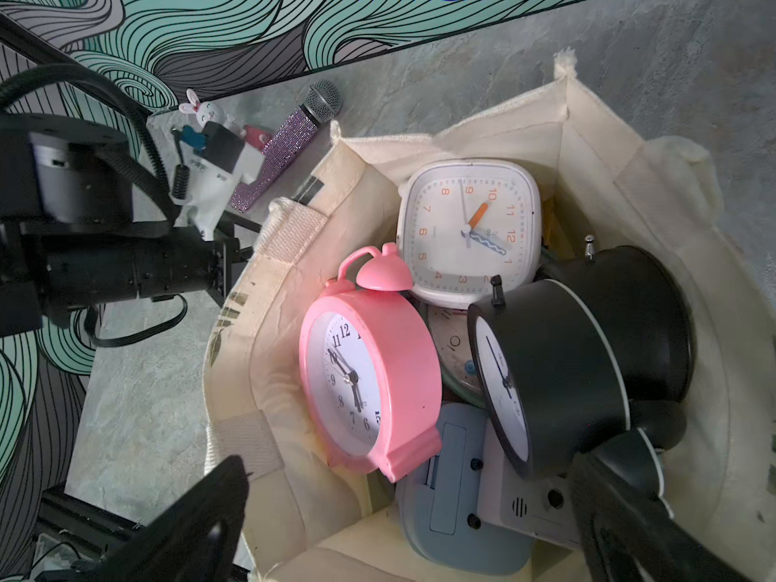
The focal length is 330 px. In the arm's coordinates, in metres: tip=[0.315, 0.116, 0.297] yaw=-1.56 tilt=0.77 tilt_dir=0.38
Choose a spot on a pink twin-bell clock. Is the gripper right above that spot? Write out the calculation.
Pink twin-bell clock: at (382, 372)
Going straight down, the gripper lands at: (470, 418)
Error right in the picture ≈ -0.035 m
Error up in the picture ≈ 0.026 m
Picture right, in the arm's axes = (cos(yaw), sin(yaw)) = (cos(-1.56), sin(-1.56)) = (0.011, -1.000)
Picture up, in the arm's axes = (-sin(yaw), cos(yaw)) = (1.000, 0.011)
Move = error right × picture right + error up × picture up = -0.035 × (0.011, -1.000) + 0.026 × (1.000, 0.011) = (0.026, 0.035) m
New position = tip + move = (0.315, 0.116) + (0.026, 0.035) = (0.341, 0.151) m
Distance to move = √(0.026² + 0.035²) = 0.044 m
Lined up (within 0.02 m)? 0.044 ≥ 0.02, so no
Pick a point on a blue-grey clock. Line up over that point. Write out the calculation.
Blue-grey clock: at (452, 479)
Going straight down, the gripper lands at: (470, 418)
Error right in the picture ≈ -0.012 m
Error up in the picture ≈ -0.035 m
Picture right, in the arm's axes = (cos(yaw), sin(yaw)) = (cos(-1.56), sin(-1.56)) = (0.011, -1.000)
Picture up, in the arm's axes = (-sin(yaw), cos(yaw)) = (1.000, 0.011)
Move = error right × picture right + error up × picture up = -0.012 × (0.011, -1.000) + (-0.035) × (1.000, 0.011) = (-0.035, 0.012) m
New position = tip + move = (0.315, 0.116) + (-0.035, 0.012) = (0.280, 0.128) m
Distance to move = √((-0.035)² + 0.012²) = 0.037 m
Lined up already (within 0.02 m)? 0.037 ≥ 0.02, so no
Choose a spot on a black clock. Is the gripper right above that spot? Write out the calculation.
Black clock: at (557, 363)
Going straight down, the gripper lands at: (470, 418)
Error right in the picture ≈ 0.048 m
Error up in the picture ≈ 0.030 m
Picture right, in the arm's axes = (cos(yaw), sin(yaw)) = (cos(-1.56), sin(-1.56)) = (0.011, -1.000)
Picture up, in the arm's axes = (-sin(yaw), cos(yaw)) = (1.000, 0.011)
Move = error right × picture right + error up × picture up = 0.048 × (0.011, -1.000) + 0.030 × (1.000, 0.011) = (0.031, -0.048) m
New position = tip + move = (0.315, 0.116) + (0.031, -0.048) = (0.346, 0.068) m
Distance to move = √(0.031² + (-0.048)²) = 0.057 m
Lined up (within 0.02 m)? 0.057 ≥ 0.02, so no
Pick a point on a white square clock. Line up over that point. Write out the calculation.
White square clock: at (469, 227)
Going straight down, the gripper lands at: (470, 418)
Error right in the picture ≈ 0.009 m
Error up in the picture ≈ 0.112 m
Picture right, in the arm's axes = (cos(yaw), sin(yaw)) = (cos(-1.56), sin(-1.56)) = (0.011, -1.000)
Picture up, in the arm's axes = (-sin(yaw), cos(yaw)) = (1.000, 0.011)
Move = error right × picture right + error up × picture up = 0.009 × (0.011, -1.000) + 0.112 × (1.000, 0.011) = (0.112, -0.008) m
New position = tip + move = (0.315, 0.116) + (0.112, -0.008) = (0.427, 0.108) m
Distance to move = √(0.112² + (-0.008)²) = 0.112 m
Lined up already (within 0.02 m)? 0.112 ≥ 0.02, so no
